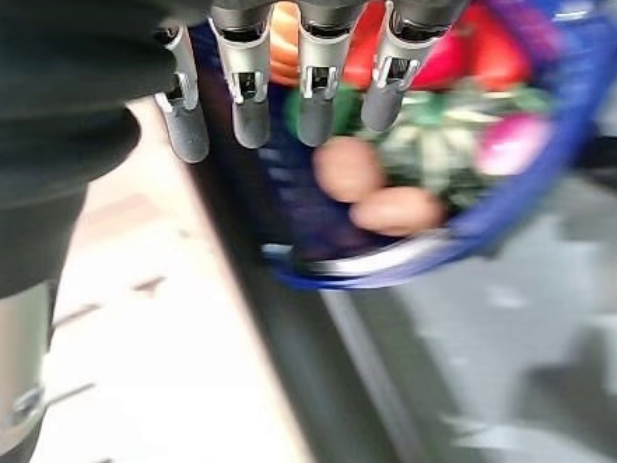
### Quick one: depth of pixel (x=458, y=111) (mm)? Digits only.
469

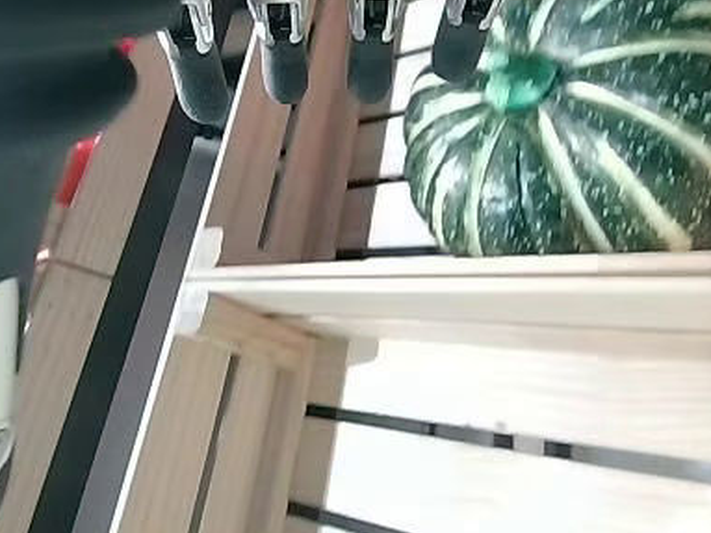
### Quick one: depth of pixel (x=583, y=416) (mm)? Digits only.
345

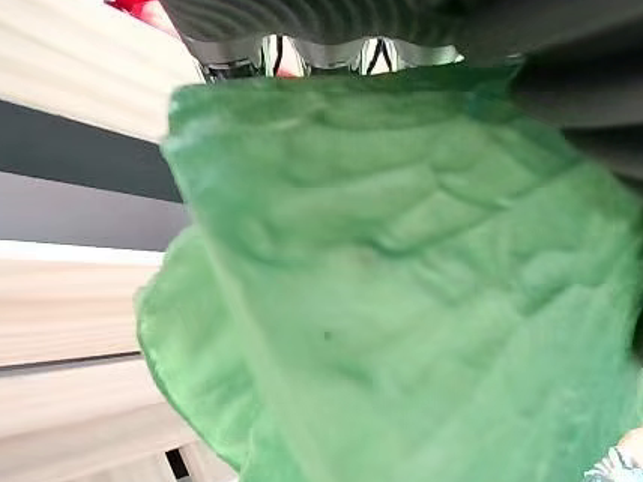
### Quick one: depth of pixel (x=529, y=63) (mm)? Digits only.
65

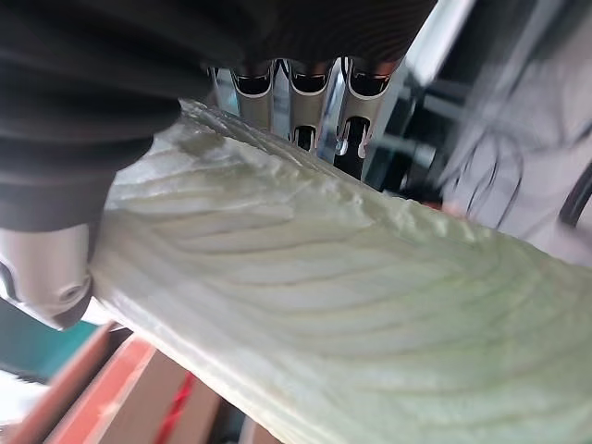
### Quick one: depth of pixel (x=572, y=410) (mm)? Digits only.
79

